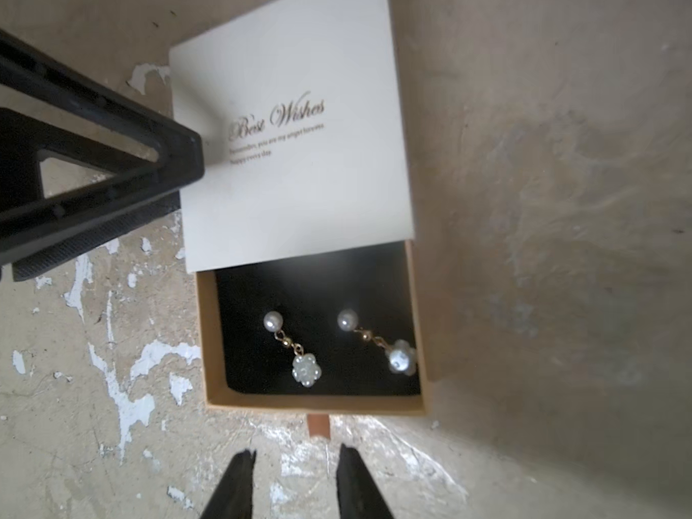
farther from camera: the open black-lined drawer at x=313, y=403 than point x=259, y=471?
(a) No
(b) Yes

(a)

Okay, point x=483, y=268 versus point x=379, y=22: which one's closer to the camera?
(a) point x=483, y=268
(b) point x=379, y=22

(b)

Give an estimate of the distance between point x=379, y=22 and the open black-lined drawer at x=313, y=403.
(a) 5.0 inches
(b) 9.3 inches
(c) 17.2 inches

(a)

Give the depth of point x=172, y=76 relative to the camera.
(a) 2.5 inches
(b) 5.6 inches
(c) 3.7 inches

(b)

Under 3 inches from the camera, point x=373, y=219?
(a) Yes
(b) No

(b)

